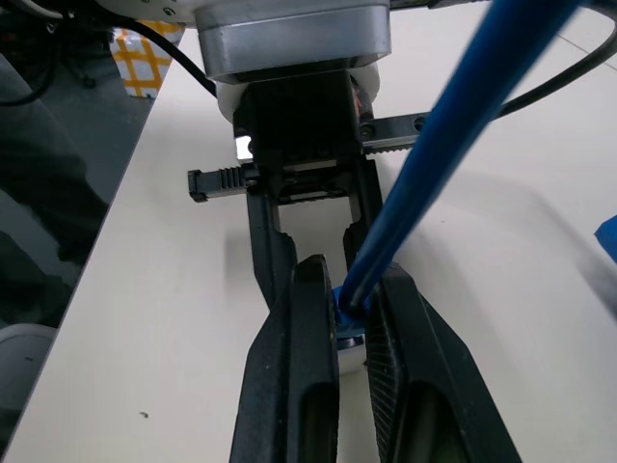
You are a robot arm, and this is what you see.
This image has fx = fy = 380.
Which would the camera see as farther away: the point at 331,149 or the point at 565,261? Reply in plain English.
It would be the point at 565,261.

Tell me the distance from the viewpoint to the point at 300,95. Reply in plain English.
Maybe 124 mm.

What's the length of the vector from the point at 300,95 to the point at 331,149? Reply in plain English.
Estimated: 20 mm.

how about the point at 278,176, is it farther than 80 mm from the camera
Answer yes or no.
Yes.

